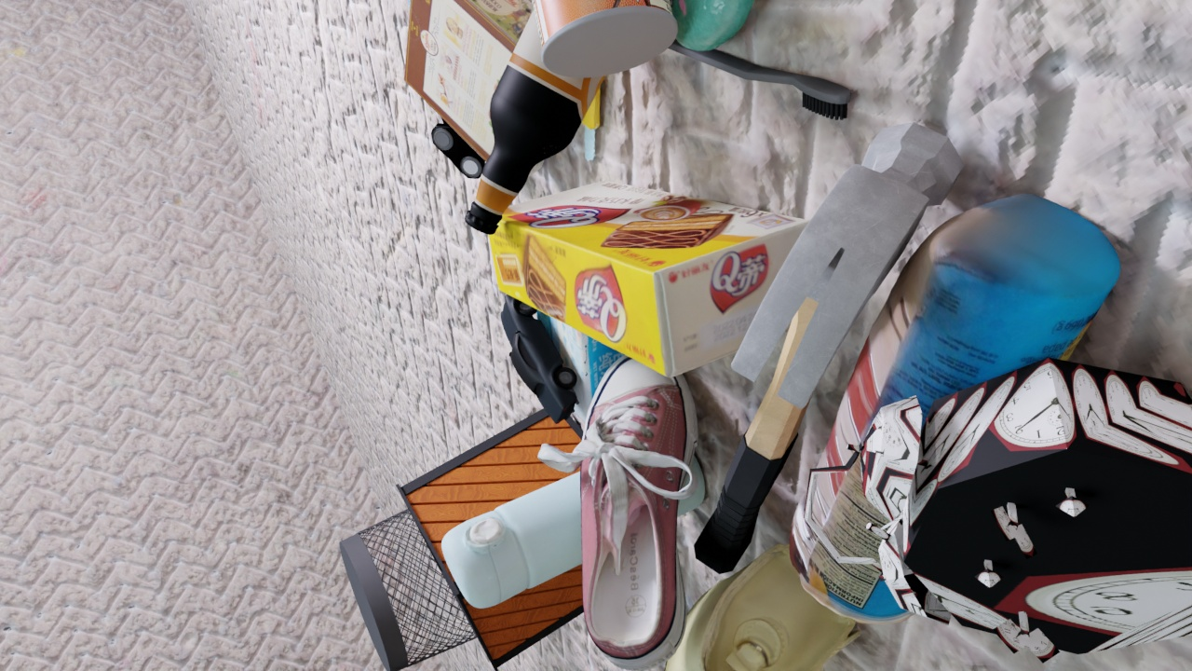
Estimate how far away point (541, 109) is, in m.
0.526
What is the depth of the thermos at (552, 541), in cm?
66.0
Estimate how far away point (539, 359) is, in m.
0.677
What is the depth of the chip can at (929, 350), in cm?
39.9
